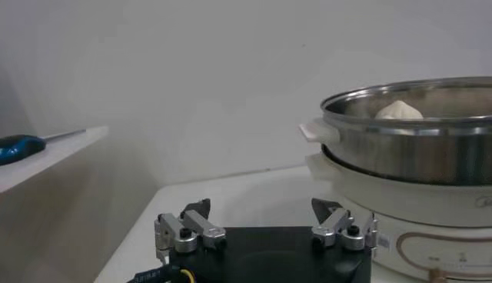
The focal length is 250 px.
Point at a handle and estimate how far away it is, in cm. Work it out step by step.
Position in the image: (318, 131)
Endpoints: (300, 131), (338, 131)
Apparent size = 338 − 300 = 38 px
Real size ≈ 5.6 cm
Depth = focal length × real size ÷ apparent size = 250 × 5.6 ÷ 38 = 36.8 cm
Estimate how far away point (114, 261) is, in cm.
46.3
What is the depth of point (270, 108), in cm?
67.5
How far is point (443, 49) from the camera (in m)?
0.636
